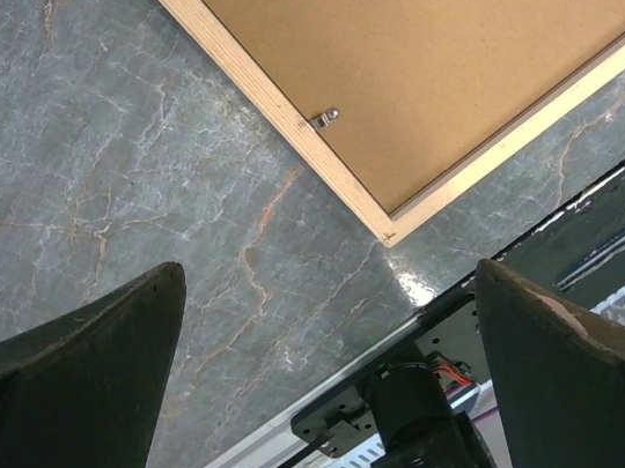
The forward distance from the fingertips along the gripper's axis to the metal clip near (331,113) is 15.7 centimetres.
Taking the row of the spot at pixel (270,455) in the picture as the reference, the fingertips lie above it.
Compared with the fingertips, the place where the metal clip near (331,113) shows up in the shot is higher.
